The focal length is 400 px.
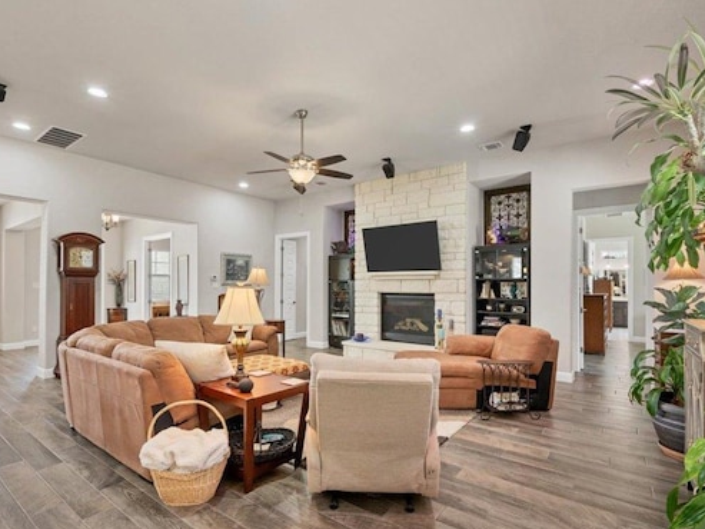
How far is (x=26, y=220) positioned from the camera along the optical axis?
6683mm

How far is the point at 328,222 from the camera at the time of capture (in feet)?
26.9

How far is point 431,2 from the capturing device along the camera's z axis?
2.66 metres

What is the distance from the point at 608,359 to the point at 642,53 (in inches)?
219

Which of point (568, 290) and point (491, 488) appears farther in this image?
point (568, 290)

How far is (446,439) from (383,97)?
3.25m

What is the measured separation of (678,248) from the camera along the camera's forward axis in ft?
7.94

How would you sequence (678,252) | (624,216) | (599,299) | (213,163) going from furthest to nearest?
(624,216) → (599,299) → (213,163) → (678,252)

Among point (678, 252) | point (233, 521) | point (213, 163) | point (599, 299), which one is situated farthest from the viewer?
point (599, 299)

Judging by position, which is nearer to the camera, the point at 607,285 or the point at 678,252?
the point at 678,252

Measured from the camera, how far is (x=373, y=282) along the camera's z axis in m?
7.15

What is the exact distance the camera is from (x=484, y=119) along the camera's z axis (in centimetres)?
462

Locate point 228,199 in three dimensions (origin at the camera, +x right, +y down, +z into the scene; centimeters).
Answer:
(-248, -128, 773)

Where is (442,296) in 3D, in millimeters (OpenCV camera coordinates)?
(1417, 519, 6403)

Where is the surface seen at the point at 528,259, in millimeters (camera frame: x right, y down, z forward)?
(2563, -67, 5979)

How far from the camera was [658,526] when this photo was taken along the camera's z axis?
226cm

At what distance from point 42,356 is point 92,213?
6.93 ft

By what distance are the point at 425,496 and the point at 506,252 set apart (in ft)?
14.7

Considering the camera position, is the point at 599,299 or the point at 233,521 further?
the point at 599,299

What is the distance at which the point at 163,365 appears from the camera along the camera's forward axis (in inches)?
102

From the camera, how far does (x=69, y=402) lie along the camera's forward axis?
10.9 feet

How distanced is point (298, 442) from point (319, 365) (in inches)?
36.9

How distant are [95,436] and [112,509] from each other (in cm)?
98
